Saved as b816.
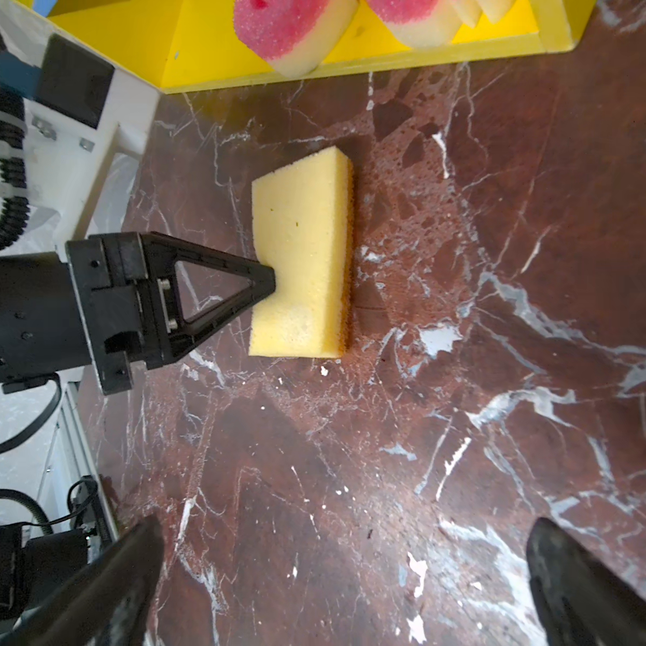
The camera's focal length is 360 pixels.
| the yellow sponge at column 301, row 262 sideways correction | 2.1 cm to the left. |
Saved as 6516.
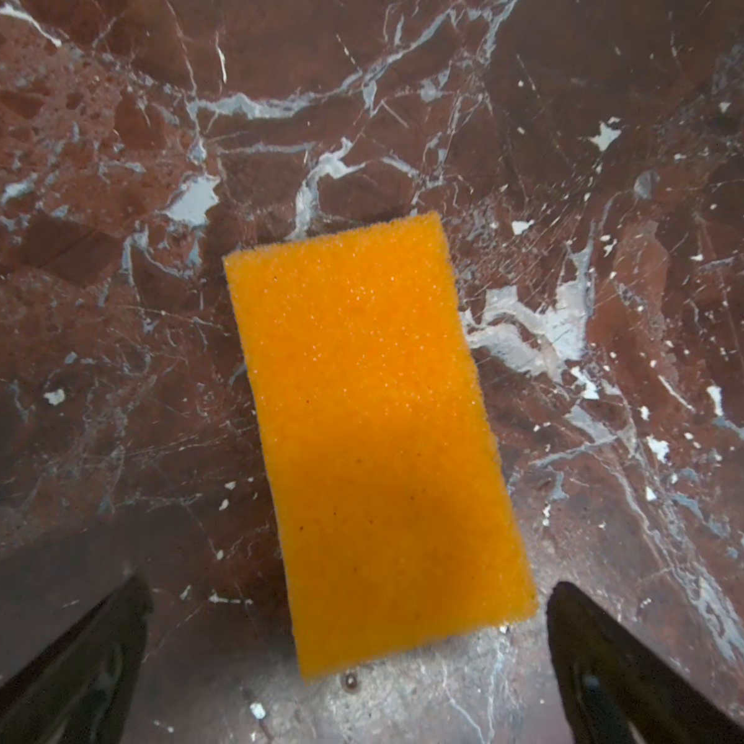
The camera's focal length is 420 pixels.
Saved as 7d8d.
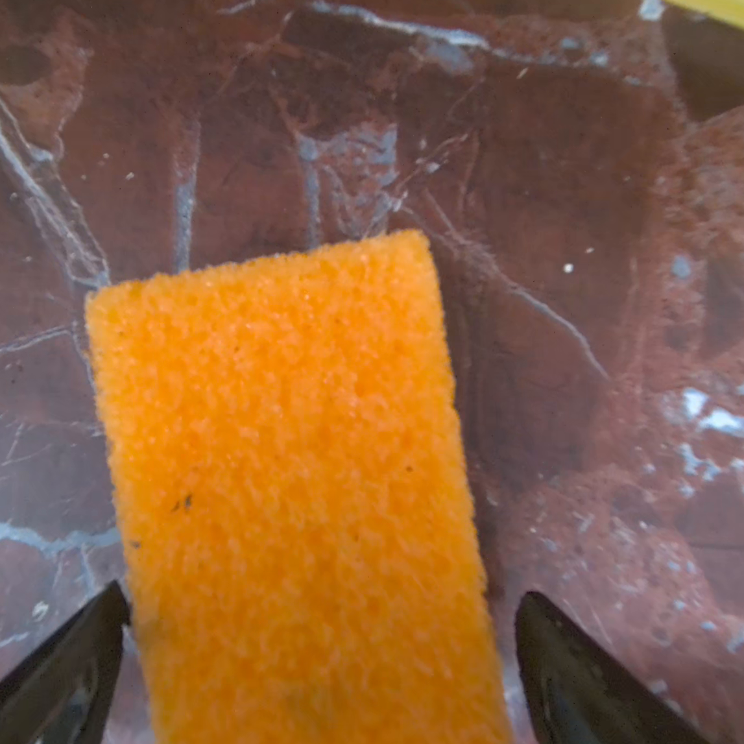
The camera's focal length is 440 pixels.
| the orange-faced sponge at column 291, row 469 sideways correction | 0.4 cm to the left. |
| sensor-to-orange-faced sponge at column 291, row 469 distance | 8.4 cm. |
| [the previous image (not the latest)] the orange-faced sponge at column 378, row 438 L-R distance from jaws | 1.1 cm to the right. |
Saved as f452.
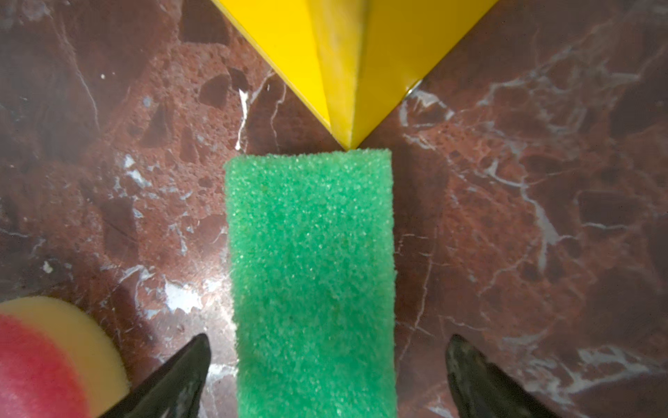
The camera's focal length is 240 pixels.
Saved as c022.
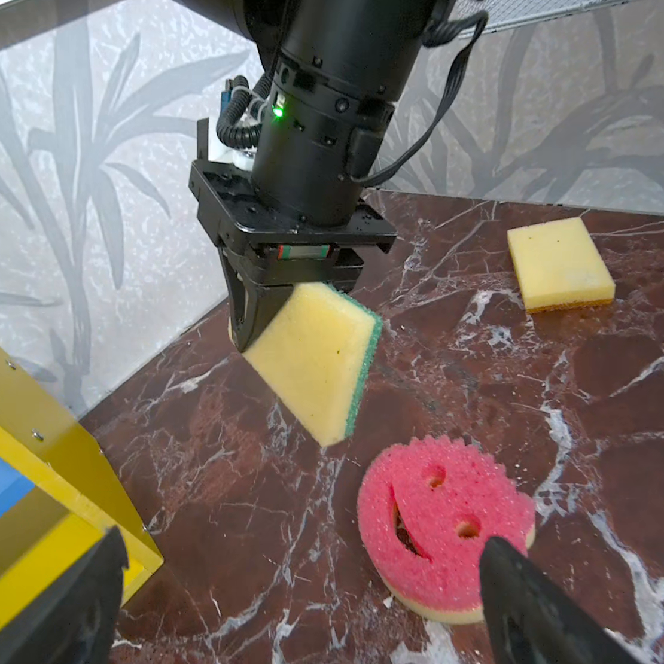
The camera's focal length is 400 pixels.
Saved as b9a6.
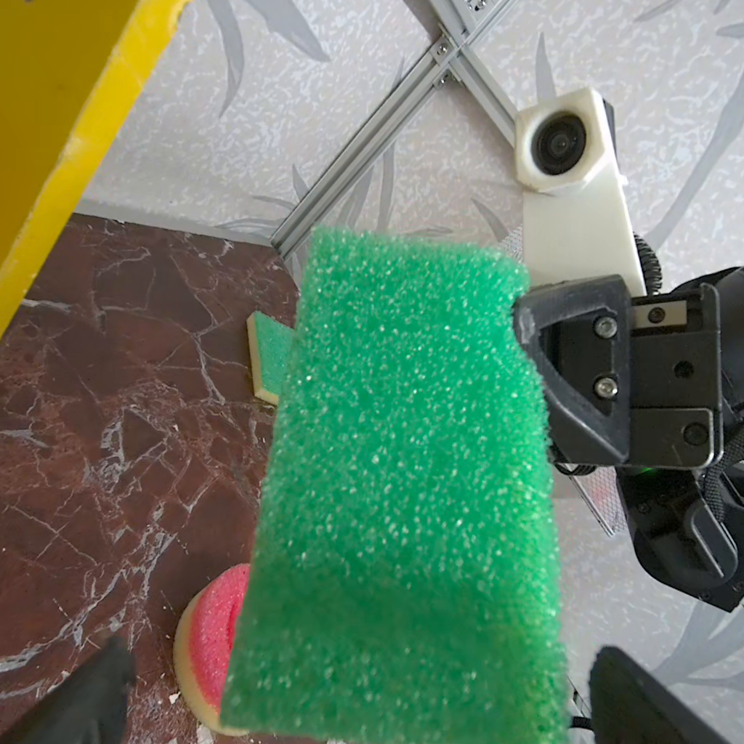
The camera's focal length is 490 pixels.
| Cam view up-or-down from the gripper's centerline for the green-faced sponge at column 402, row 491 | Up. |
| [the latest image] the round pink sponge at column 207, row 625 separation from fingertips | 27.1 cm. |
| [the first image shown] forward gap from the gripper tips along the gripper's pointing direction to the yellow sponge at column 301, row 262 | 15.0 cm. |
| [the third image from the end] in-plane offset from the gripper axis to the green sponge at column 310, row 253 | 0.5 cm to the left, 3.0 cm up. |
